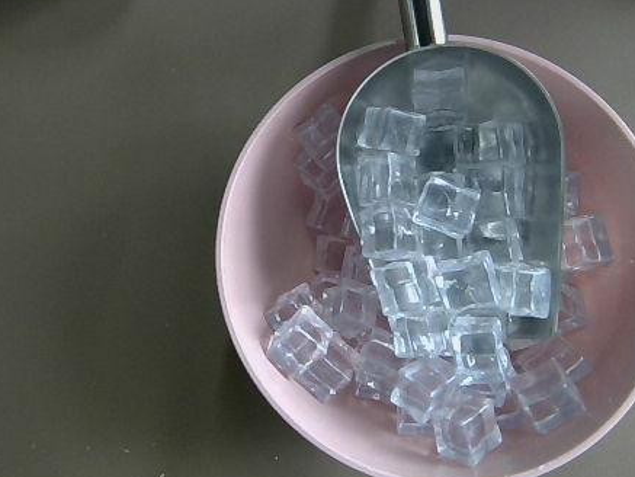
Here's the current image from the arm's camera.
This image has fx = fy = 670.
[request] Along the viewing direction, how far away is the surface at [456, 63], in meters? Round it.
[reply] 0.29
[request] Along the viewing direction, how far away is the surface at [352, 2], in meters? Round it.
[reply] 0.41
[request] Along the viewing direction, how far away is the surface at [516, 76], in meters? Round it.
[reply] 0.29
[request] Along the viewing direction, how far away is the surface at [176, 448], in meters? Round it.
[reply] 0.39
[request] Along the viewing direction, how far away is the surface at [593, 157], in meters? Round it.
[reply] 0.32
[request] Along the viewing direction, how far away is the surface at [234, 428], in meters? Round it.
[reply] 0.39
